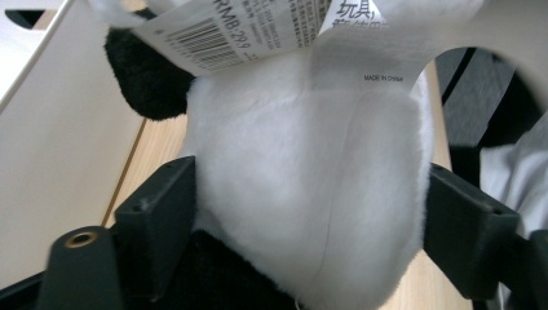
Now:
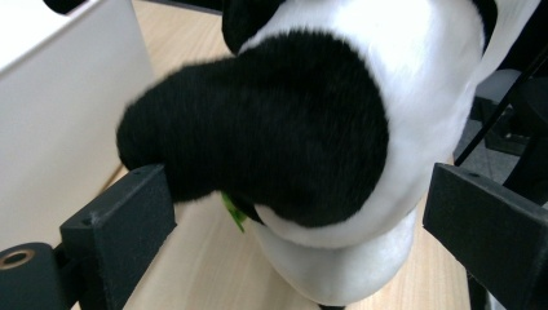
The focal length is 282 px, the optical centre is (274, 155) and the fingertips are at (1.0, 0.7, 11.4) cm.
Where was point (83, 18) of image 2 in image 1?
[47, 42]
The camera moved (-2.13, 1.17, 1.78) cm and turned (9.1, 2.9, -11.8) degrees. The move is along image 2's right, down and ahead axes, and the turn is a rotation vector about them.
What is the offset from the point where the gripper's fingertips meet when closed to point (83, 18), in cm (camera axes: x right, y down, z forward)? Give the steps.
Match in image 1: (47, 42)
Lens distortion: small
With the camera's turn undone = (47, 42) rotated by (-9.1, -2.9, 11.8) degrees = (61, 44)
Shift in y = 44 - 18 = 26 px
Pixels from centre = 44 - 155 = -111 px
Depth = (focal length * move down - pixels from centre * move ahead) / shift = (282 * 1.17 - (-111) * 1.78) / 26 = (329.94 - (-197.58)) / 26 = 527.52 / 26 = 20.3 cm
Right of the camera ≈ -13.9 cm
Down from the camera ≈ -10.0 cm
Offset = (right, down, depth) - fingertips = (-13.9, -10.0, 20.3) - (1.0, 0.7, 11.4) = (-14.9, -10.7, 8.9) cm
Between the fingers? no
